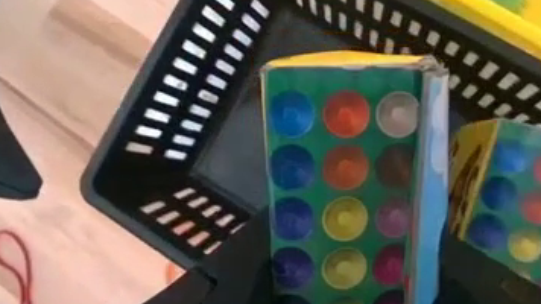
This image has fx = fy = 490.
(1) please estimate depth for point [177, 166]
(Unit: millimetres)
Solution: 208 millimetres.
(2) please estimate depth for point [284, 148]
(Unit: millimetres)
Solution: 79 millimetres.
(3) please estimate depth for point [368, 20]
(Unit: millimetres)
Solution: 175 millimetres.
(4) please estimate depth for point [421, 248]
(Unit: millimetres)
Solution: 74 millimetres.
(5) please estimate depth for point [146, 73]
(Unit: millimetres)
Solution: 169 millimetres.
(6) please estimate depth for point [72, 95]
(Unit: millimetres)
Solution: 390 millimetres.
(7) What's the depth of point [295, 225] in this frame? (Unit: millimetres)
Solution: 81 millimetres.
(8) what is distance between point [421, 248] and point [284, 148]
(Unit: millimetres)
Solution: 26 millimetres.
